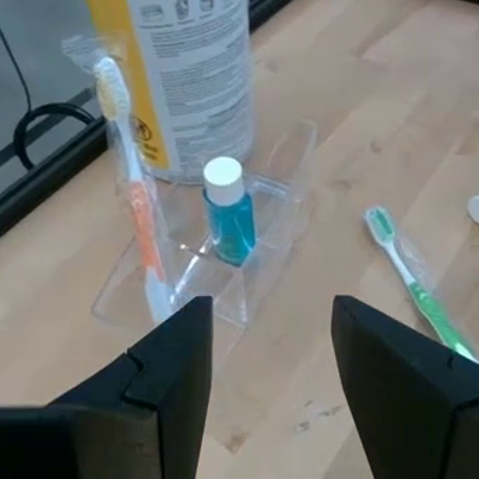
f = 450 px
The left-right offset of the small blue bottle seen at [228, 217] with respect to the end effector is 1.1 centimeters to the left.
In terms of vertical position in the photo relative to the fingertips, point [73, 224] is further up.
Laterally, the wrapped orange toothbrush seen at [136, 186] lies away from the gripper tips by 6.1 centimeters to the left.
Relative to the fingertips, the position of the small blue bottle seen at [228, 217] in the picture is higher.
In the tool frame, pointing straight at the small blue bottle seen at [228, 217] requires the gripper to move down.
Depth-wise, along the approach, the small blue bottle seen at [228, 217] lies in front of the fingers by 17.5 centimeters.
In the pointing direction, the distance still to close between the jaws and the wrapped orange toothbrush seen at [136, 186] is 14.2 centimeters.
